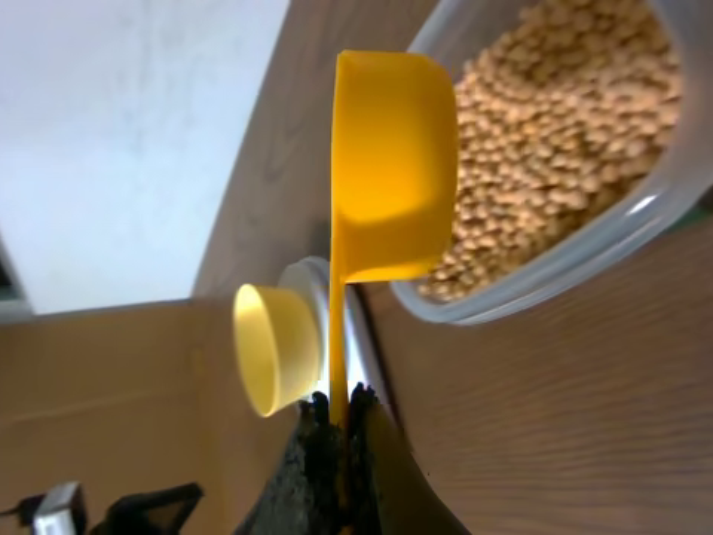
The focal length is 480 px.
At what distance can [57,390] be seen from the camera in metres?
1.02

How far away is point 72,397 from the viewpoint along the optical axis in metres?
1.02

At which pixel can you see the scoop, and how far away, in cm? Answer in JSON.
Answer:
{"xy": [392, 165], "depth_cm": 11.6}

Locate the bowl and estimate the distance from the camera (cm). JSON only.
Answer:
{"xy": [275, 349], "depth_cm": 38.2}

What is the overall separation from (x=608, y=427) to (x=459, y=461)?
0.400 ft

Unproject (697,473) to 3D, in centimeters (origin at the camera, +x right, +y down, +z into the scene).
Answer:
(13.6, 8.2, 20.0)

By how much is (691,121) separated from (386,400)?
31.0cm

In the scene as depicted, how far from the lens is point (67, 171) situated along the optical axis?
64.4 centimetres

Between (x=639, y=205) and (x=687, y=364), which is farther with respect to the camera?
(x=687, y=364)

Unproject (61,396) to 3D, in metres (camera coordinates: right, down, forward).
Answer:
(-0.648, 0.282, 1.016)

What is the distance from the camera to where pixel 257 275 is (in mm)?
680

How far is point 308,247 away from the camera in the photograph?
51.7 cm

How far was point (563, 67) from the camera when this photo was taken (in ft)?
0.61

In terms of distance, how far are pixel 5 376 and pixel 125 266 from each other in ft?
1.22

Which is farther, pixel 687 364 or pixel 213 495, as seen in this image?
pixel 213 495

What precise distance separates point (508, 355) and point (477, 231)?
9.7 cm

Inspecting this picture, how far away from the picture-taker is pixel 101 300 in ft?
3.49

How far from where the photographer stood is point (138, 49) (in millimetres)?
506

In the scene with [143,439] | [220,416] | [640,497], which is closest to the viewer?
[640,497]
